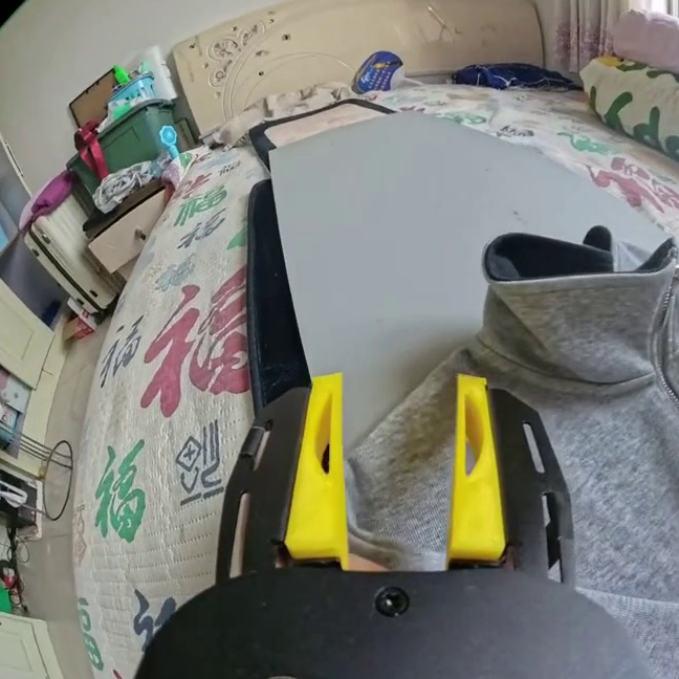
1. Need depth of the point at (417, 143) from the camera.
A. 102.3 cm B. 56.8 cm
B
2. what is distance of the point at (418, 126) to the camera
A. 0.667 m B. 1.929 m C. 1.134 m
A
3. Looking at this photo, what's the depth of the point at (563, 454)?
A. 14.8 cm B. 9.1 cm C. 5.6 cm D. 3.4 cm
A
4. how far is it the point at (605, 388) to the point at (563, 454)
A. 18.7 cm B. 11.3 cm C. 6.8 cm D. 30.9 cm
C
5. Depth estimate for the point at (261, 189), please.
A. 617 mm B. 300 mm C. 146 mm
A
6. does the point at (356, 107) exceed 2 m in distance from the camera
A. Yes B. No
B
